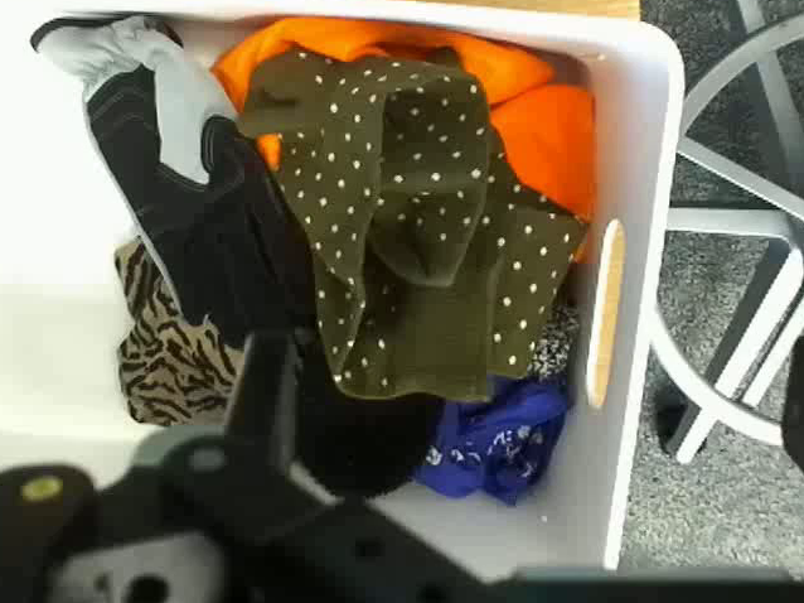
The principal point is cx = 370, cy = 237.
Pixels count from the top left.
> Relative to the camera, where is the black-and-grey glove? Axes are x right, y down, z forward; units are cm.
(-9.9, -2.5, 52.7)
